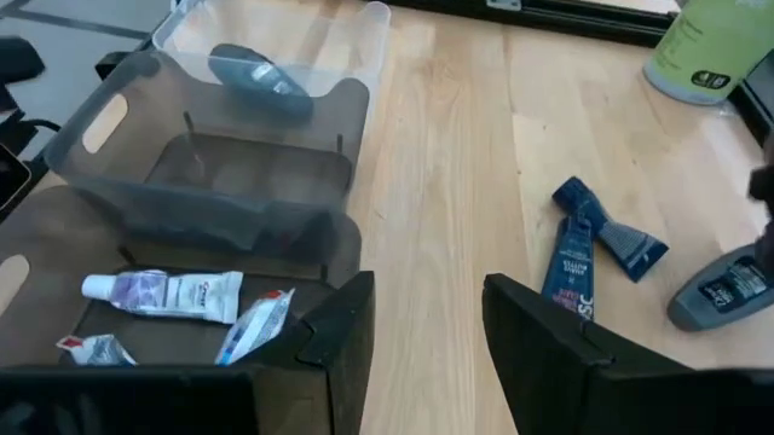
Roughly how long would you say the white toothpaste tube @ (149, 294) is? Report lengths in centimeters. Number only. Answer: 10.0
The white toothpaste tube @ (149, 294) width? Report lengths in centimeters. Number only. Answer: 2.9
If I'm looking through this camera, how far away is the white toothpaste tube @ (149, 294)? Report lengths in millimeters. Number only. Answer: 261
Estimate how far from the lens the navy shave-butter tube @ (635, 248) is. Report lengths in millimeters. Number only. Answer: 330
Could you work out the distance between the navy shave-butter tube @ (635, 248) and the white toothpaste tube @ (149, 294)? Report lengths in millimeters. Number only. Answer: 378
